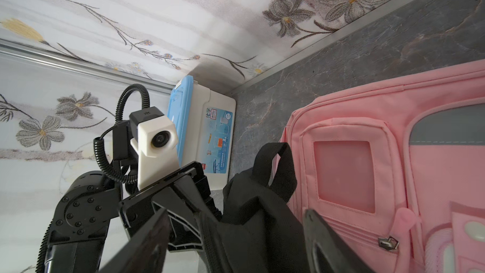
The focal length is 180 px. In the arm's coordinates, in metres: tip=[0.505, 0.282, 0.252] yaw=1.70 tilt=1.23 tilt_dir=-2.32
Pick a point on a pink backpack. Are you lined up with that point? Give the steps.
Pink backpack: pixel (387, 142)
Going straight down, the gripper lands at: (396, 206)
Error right in the image ≈ 0.010 m, ignoring height (the point only appears left of the landing spot because of the viewpoint)
Error up in the image ≈ 0.058 m
Image right, in the arm's axes = (cos(yaw), sin(yaw)) = (cos(1.70), sin(1.70)) = (-0.129, 0.992)
Image up, in the arm's axes = (-sin(yaw), cos(yaw)) = (-0.992, -0.129)
Move = error right × image right + error up × image up = 0.010 × (-0.129, 0.992) + 0.058 × (-0.992, -0.129) = (-0.059, 0.002) m
Target = tip + move = (0.505, 0.282) + (-0.059, 0.002) = (0.446, 0.284) m
Length of the move = √((-0.059)² + 0.002²) = 0.059 m
Lined up (within 0.02 m)? 0.059 ≥ 0.02, so no
